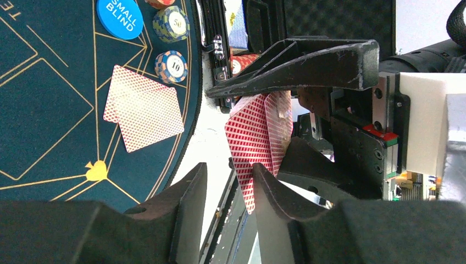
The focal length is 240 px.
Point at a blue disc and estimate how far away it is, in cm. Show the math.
Position in the image: (118, 12)
Edge pixels: (100, 19), (142, 19)
Apparent span = 142 − 100 = 42 px
True span ≈ 4.6 cm
Distance from the camera = focal length × true span ÷ apparent span = 240 × 4.6 ÷ 42 = 26.3 cm
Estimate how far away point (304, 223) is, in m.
0.045
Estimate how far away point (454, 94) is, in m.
0.102
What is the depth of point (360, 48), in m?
0.108
